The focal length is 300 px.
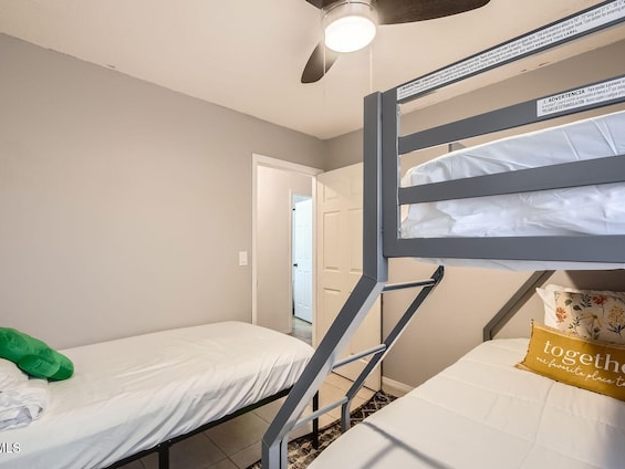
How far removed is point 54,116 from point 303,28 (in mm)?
1597

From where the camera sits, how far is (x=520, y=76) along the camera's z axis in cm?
219

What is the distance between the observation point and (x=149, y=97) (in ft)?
7.11

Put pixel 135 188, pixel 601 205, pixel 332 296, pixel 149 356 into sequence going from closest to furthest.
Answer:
pixel 601 205 < pixel 149 356 < pixel 135 188 < pixel 332 296

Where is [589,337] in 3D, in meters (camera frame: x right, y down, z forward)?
(1.41, 0.53, 1.63)

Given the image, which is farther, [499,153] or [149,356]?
[149,356]

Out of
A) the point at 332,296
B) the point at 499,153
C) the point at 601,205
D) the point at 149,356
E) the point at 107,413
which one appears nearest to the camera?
the point at 601,205

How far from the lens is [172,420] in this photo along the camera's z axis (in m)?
1.30

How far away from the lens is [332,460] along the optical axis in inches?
38.5

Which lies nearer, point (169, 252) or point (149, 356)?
point (149, 356)

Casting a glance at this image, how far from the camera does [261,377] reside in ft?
5.41

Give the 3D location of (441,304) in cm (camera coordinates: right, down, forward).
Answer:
(105, 58, 253)

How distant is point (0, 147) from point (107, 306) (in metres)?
1.11

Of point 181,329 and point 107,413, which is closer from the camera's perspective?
point 107,413

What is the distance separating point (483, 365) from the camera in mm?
1720

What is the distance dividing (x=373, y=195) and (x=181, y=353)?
59.4 inches

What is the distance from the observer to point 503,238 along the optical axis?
69 centimetres

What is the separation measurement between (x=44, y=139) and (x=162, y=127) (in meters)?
0.73

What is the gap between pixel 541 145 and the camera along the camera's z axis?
26.2 inches

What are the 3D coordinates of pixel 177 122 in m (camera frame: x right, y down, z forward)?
(-1.07, -0.89, 2.31)

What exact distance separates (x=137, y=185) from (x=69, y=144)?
453 mm

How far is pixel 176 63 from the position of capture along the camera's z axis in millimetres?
1931

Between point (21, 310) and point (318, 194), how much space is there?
8.54 ft
